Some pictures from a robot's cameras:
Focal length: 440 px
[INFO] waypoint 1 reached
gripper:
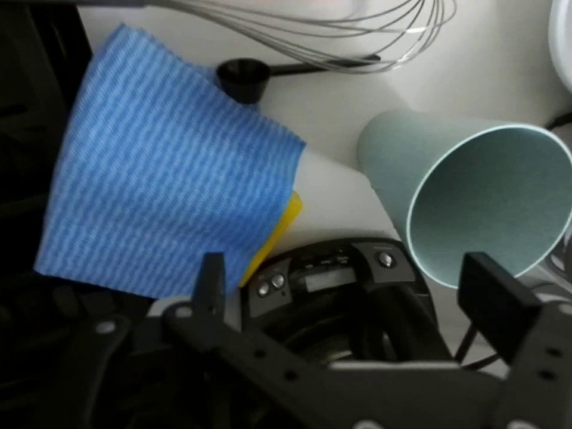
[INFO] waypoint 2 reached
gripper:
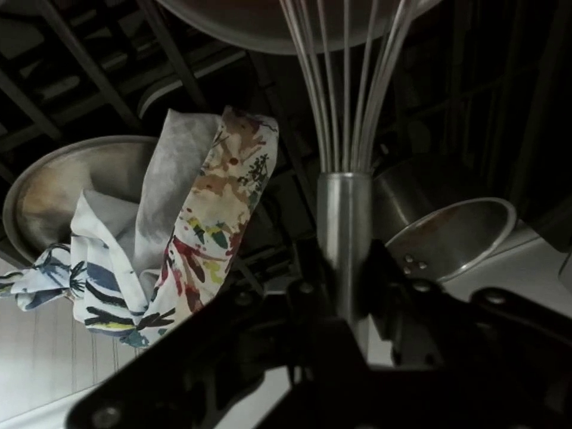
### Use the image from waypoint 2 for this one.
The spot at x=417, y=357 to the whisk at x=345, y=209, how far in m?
0.057

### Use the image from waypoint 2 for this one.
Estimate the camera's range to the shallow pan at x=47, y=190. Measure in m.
0.338

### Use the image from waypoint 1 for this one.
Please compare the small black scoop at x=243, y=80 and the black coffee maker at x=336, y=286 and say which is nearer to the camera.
small black scoop

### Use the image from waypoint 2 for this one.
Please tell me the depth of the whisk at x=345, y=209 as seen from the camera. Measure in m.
0.151

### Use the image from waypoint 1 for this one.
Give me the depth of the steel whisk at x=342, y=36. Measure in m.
0.295

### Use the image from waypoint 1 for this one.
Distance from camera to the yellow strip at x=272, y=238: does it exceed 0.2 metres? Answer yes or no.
Yes.

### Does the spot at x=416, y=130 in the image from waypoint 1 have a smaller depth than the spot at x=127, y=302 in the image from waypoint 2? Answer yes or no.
Yes.

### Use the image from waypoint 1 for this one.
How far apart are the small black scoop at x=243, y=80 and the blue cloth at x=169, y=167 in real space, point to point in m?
0.073

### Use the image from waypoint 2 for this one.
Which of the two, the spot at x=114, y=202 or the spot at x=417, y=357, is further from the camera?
spot at x=114, y=202

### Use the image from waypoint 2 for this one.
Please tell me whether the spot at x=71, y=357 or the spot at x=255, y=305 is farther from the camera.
spot at x=71, y=357

